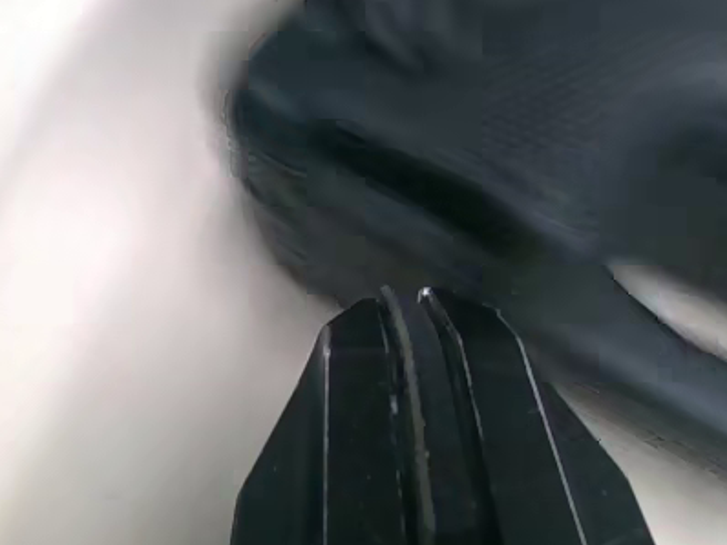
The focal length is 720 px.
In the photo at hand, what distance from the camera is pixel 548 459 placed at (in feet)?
0.212

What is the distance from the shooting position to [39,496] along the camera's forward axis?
0.117 meters

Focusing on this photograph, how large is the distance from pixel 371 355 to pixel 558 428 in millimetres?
19

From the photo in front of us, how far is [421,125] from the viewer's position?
0.088m

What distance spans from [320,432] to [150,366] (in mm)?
72

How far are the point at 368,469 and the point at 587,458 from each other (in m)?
0.022

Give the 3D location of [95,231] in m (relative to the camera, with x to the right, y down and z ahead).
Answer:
(-0.054, -0.008, 0.143)

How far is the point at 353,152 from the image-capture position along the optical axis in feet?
0.298

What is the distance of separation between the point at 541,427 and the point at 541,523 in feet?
0.035

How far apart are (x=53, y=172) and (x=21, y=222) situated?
0.013m

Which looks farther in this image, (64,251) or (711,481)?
(64,251)

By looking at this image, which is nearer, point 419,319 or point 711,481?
point 419,319

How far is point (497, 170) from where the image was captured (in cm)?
8.5

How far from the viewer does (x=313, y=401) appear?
0.070 metres

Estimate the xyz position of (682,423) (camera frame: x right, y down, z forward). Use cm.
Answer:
(4.3, 2.0, 9.7)

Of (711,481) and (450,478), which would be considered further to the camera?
(711,481)

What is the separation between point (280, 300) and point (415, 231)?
0.045 meters

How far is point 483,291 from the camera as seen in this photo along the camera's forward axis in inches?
3.63

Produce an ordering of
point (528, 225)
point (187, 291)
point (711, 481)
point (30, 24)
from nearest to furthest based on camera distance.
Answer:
point (528, 225) < point (711, 481) < point (187, 291) < point (30, 24)

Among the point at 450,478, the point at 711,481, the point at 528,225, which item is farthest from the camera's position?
the point at 711,481

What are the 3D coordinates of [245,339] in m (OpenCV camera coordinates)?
(-0.021, 0.012, 0.129)

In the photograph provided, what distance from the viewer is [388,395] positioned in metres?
0.067

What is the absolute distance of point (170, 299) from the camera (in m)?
0.134
